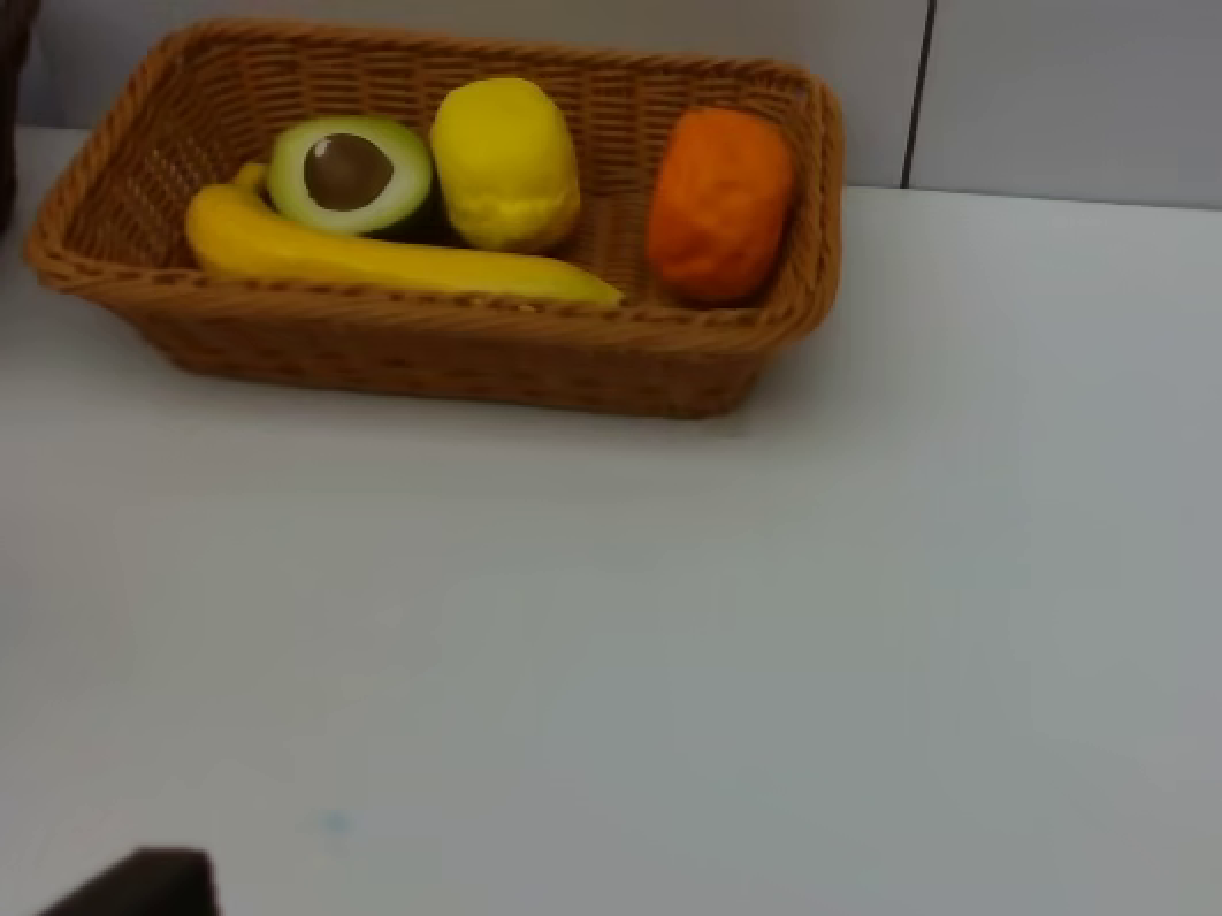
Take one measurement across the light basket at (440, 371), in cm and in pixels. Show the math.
Physical size ≈ 29.5 cm
Opposite edges: (54, 186), (841, 249)
Size in the image = sqrt((841 - 54)^2 + (249 - 186)^2) = 790 px
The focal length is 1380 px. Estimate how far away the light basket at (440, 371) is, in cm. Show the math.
Distance = focal length * physical size / size in the image = 1380 * 29.5 / 790 = 51.5 cm
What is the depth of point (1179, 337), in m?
0.611
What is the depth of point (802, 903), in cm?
41.4
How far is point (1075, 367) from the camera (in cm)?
59.4
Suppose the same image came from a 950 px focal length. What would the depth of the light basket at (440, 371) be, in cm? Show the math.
Distance = focal length * physical size / size in the image = 950 * 29.5 / 790 = 35.5 cm
